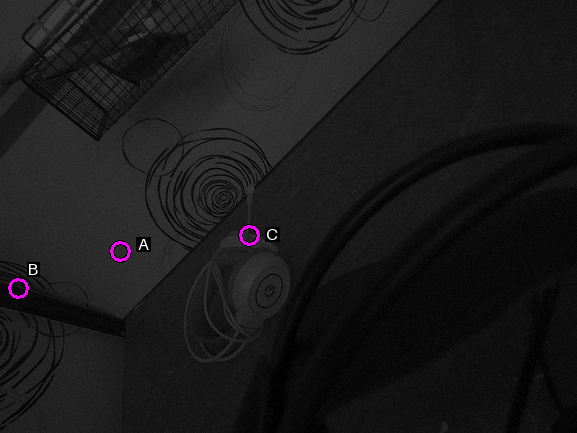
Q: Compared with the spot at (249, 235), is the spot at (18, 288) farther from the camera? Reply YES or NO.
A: YES
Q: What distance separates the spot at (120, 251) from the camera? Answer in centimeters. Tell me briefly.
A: The spot at (120, 251) has a depth from the camera of 60.8 cm.
